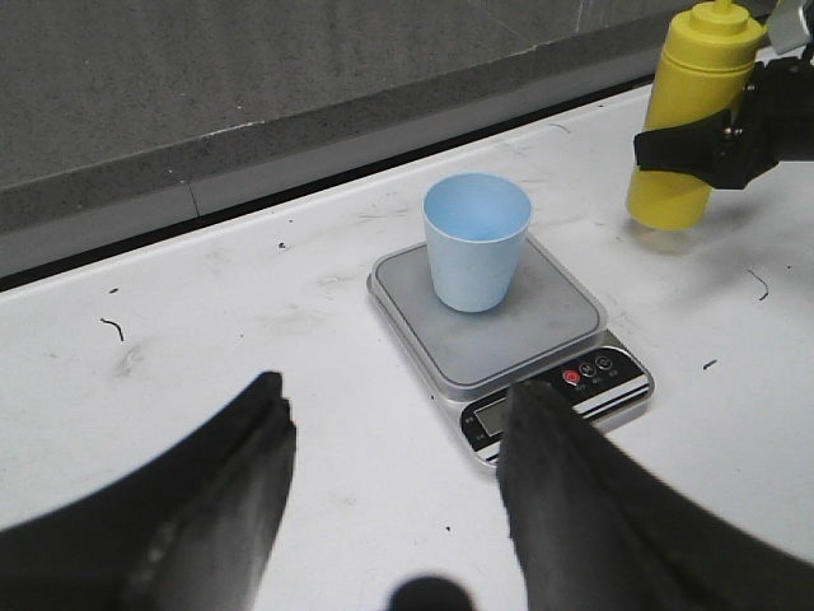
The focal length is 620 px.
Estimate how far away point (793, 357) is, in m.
0.479
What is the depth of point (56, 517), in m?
0.069
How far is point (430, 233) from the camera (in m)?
0.416
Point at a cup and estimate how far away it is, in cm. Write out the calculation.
Position in the image: (476, 213)
Edge pixels: (477, 173), (477, 311)
Apparent size = 311 - 173 = 138 px
Physical size ≈ 9.9 cm
Depth = focal length · physical size / apparent size = 620 · 9.9 / 138 = 44.5 cm
